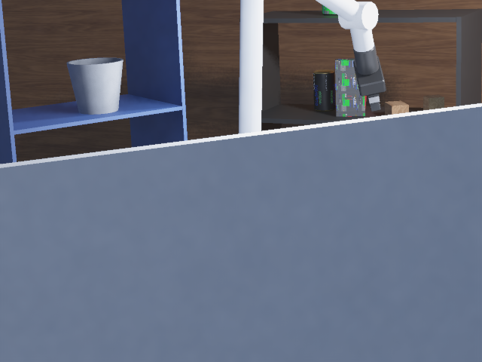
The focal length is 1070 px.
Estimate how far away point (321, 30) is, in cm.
407.2
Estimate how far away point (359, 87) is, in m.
2.087
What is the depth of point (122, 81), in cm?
449.1
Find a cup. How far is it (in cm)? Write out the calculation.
Location: (96, 84)
Edges: (73, 87), (119, 84)
Size in pixels = sqrt((119 - 73)^2 + (87 - 84)^2) = 46 px
True size: about 6.9 cm
Depth = focal length * true size / size in pixels = 1070 * 6.9 / 46 = 160.5 cm
